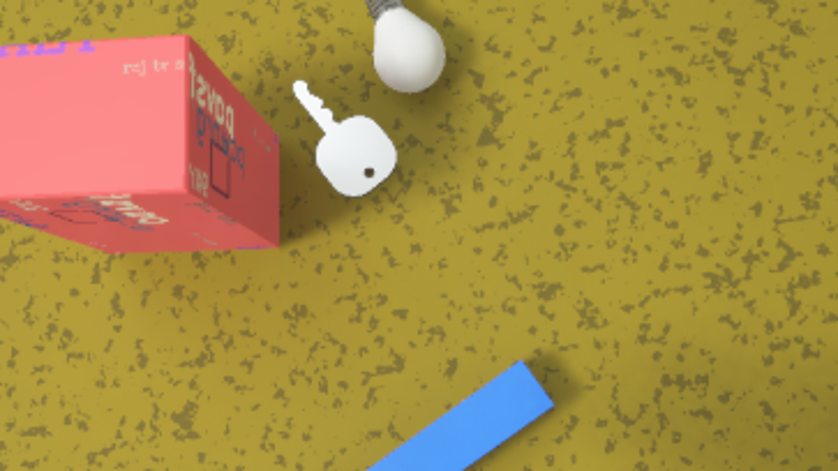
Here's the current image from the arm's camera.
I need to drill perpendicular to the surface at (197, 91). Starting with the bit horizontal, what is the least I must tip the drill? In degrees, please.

2°

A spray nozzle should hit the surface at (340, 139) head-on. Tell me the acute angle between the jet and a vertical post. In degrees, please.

1°

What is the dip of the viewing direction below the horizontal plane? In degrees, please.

80°

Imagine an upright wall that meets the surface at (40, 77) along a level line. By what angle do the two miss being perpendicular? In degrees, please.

0°

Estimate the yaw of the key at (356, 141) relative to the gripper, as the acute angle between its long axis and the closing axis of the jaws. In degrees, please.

52°

